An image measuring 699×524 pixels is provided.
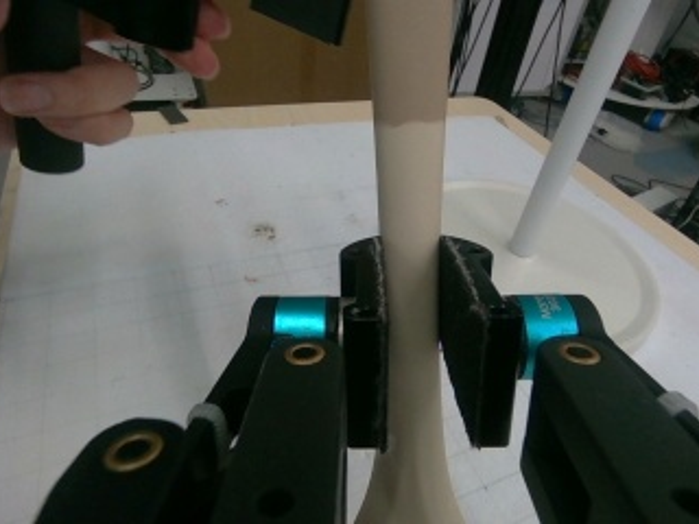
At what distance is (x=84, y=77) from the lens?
7.55 inches

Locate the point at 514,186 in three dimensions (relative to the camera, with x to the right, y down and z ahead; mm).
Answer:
(156, -71, 443)

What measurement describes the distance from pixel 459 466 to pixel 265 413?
0.690 ft

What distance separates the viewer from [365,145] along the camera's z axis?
0.499m

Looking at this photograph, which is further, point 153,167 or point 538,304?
point 153,167

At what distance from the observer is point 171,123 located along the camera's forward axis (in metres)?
0.490

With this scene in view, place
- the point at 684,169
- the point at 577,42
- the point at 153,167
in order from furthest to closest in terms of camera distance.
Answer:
the point at 577,42, the point at 684,169, the point at 153,167

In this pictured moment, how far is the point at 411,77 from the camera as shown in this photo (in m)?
0.085

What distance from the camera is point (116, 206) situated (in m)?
0.371

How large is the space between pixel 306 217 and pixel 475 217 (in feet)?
0.457

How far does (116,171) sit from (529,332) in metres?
0.415

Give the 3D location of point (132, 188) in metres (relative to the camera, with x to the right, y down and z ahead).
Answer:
(-0.177, -0.060, 0.391)

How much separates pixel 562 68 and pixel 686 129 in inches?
30.41

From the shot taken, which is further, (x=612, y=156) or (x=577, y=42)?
(x=577, y=42)

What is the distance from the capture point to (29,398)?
24.1cm

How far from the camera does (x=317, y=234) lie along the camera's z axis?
37.0 centimetres

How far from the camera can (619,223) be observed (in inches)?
17.10

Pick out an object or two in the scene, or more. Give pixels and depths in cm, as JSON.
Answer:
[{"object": "utensil", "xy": [407, 132], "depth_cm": 8.6}]
